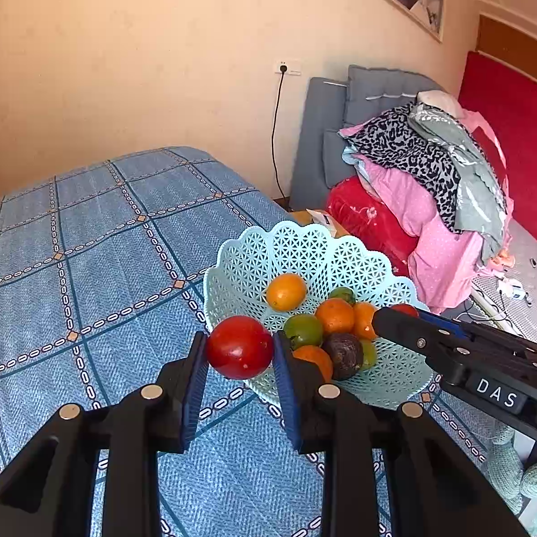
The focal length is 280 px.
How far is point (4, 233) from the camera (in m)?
0.321
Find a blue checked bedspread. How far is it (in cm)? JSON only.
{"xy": [62, 286], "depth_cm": 27.5}
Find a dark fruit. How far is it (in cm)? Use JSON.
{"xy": [343, 355], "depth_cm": 20.6}
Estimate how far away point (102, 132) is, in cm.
94.3
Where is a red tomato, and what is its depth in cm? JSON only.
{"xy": [240, 347], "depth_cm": 11.0}
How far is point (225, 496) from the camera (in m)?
0.154
